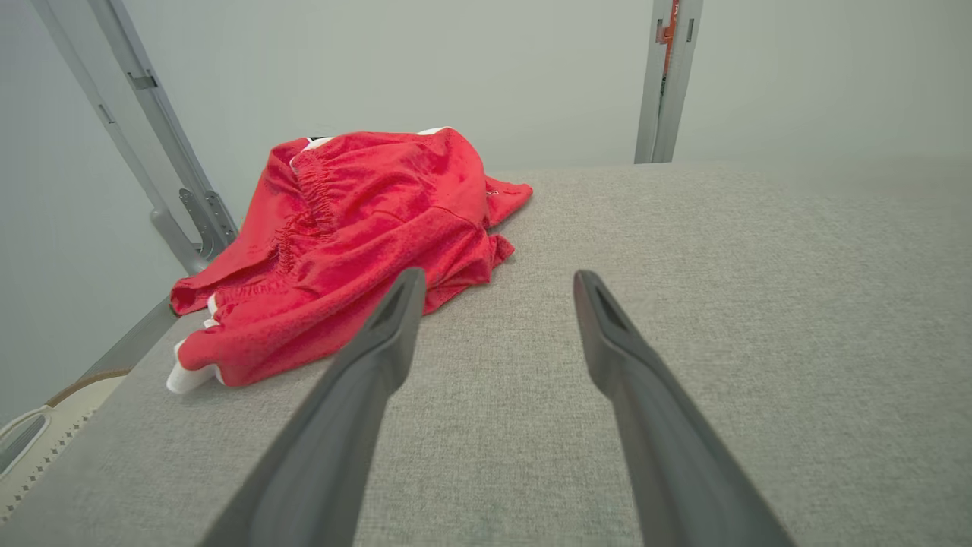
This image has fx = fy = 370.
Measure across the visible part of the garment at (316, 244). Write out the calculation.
True span ~ 31.3 cm
Edge pixels: (171, 304), (486, 175)
Span in pixels = sqrt((486 - 171)**2 + (304 - 175)**2) = 340 px
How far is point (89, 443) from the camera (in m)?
0.211
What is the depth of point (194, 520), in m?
0.171
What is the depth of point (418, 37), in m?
0.658
